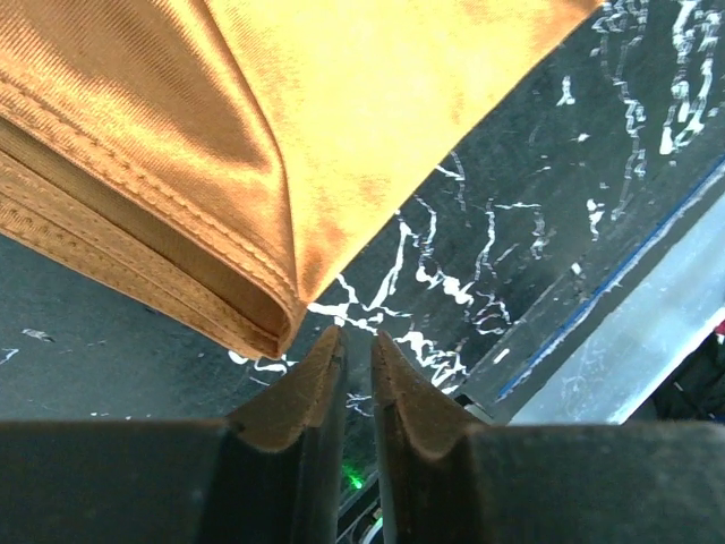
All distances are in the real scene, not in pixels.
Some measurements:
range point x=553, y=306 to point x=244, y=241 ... 0.265 m
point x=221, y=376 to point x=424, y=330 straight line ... 0.110 m
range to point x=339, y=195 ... 0.165 m
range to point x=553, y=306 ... 0.334 m
